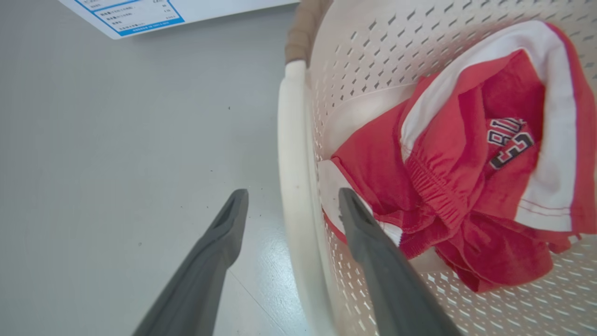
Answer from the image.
Of the surface at 433,174 and the surface at 65,258, the camera is farther from the surface at 65,258.
In camera coordinates, the surface at 336,177 has a depth of 18.2 cm.
Between the surface at 371,93 and the surface at 419,205, the nearer to the camera turns out to be the surface at 419,205.
